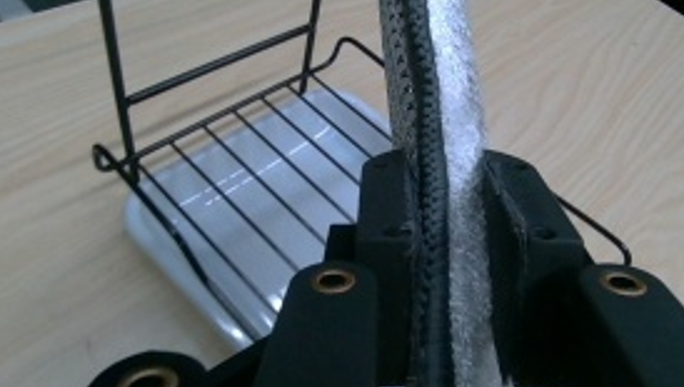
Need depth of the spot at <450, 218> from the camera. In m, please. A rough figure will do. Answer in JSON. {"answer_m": 0.09}
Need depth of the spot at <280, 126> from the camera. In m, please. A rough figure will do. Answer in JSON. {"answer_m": 0.30}
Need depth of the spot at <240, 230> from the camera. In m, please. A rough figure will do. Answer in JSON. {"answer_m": 0.26}
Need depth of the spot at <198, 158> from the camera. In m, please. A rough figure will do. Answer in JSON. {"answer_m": 0.28}
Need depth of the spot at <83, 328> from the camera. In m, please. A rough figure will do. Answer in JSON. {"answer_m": 0.23}
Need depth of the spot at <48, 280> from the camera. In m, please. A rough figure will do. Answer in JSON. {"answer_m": 0.24}
